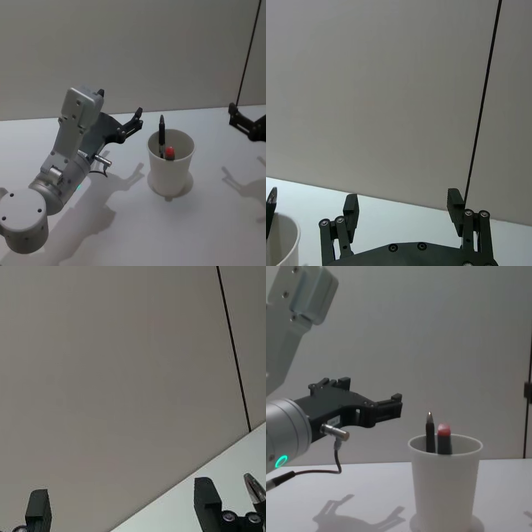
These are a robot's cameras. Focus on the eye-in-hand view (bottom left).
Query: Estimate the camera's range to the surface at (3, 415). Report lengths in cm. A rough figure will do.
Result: 32
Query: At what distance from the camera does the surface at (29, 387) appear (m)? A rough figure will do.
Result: 0.33
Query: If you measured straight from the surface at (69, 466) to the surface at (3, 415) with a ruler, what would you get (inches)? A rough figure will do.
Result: 4
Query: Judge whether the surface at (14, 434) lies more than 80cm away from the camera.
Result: No
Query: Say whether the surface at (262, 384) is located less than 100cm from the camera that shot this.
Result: Yes
